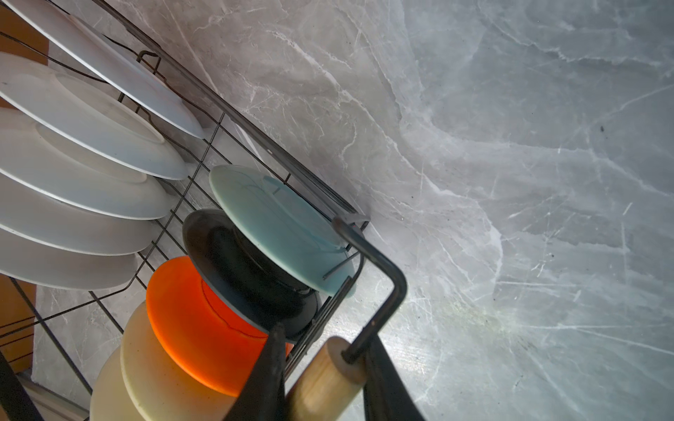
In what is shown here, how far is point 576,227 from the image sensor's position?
21.9cm

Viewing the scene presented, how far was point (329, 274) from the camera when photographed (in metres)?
0.150

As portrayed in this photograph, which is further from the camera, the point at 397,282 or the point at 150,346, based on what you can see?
the point at 150,346

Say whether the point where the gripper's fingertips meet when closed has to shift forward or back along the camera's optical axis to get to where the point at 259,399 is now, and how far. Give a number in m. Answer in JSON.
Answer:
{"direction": "back", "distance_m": 0.037}

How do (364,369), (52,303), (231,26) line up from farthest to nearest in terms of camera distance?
(52,303) > (231,26) > (364,369)

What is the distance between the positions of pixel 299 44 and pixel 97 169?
0.826ft

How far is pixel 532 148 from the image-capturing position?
0.749 feet

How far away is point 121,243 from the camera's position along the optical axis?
249 millimetres

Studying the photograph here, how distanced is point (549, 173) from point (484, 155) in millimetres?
58

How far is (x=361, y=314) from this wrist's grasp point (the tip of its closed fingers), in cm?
19.7

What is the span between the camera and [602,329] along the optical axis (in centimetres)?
21.4

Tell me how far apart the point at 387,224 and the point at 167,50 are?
1.290ft

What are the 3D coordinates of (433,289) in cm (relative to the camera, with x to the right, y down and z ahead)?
(11.2, 8.6, 25.3)

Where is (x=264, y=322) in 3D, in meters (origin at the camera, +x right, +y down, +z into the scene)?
(-0.040, 0.069, 0.147)

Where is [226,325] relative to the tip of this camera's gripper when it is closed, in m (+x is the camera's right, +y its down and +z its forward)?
(-0.075, 0.035, 0.083)

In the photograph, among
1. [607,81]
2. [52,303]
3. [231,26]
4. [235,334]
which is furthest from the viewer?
[52,303]

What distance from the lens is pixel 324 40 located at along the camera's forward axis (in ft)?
0.933

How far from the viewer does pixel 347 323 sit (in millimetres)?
279

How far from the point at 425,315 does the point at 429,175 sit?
0.463 ft

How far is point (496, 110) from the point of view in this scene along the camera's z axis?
9.30 inches

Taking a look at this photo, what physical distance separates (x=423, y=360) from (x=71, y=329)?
1.907 feet

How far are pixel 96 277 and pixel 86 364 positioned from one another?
12.11 inches

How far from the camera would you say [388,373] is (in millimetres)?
67

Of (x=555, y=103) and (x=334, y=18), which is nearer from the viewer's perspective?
(x=555, y=103)

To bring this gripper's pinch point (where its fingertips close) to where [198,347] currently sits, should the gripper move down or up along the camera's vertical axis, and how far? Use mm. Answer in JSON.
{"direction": "down", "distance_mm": 41}

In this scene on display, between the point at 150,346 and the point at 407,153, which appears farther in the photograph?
the point at 407,153

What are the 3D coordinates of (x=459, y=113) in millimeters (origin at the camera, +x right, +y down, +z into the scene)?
(135, -88, 245)
